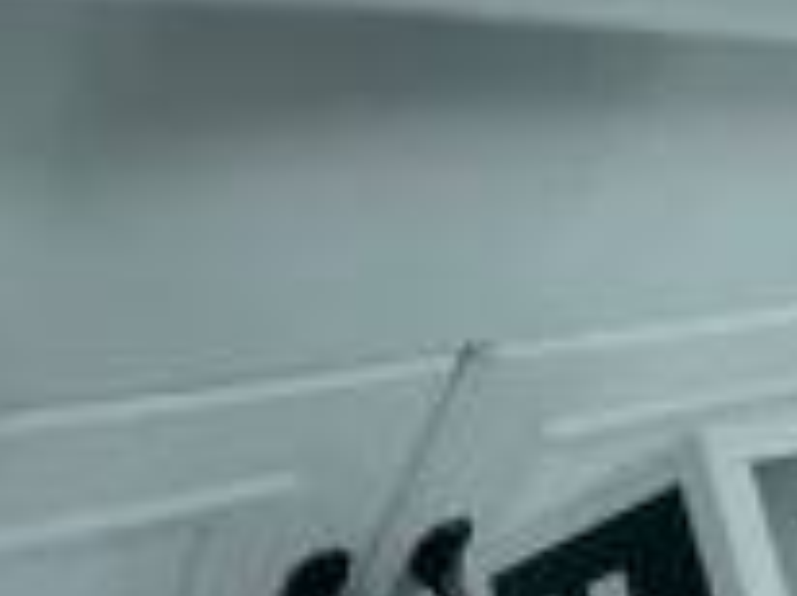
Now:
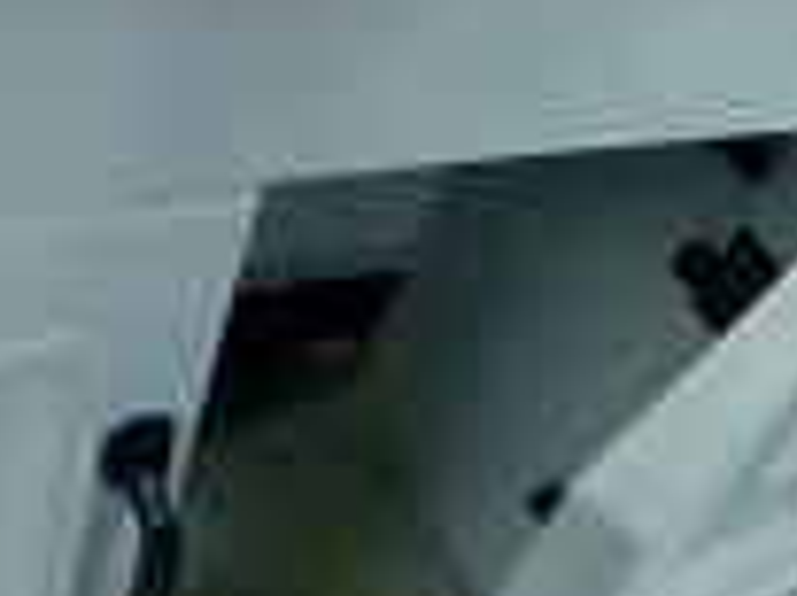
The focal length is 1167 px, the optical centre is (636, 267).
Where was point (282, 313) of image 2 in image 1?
hidden
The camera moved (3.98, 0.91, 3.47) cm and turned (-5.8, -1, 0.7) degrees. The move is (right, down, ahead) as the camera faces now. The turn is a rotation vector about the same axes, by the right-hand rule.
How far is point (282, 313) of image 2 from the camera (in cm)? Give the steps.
Same point in image 1: hidden, so can't triangulate
Estimated depth ≈ 86.0 cm
